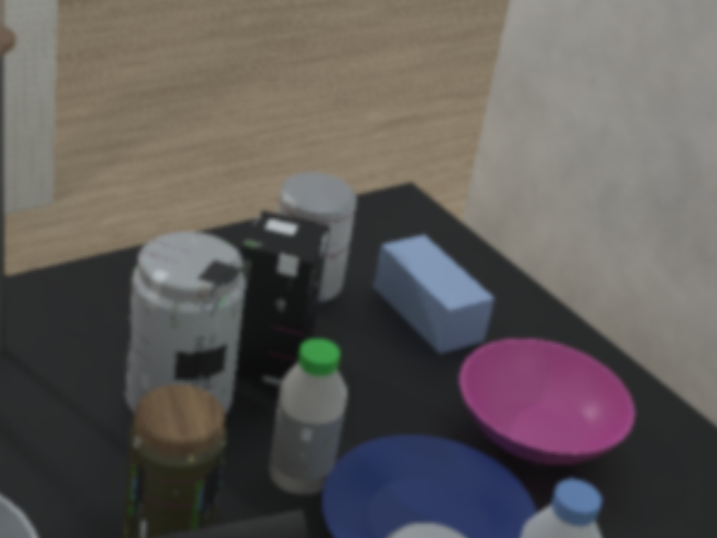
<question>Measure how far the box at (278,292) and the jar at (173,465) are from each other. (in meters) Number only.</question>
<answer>0.243</answer>
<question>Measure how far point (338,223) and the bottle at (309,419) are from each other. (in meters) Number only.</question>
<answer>0.265</answer>
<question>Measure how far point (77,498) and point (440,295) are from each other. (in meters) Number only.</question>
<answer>0.391</answer>
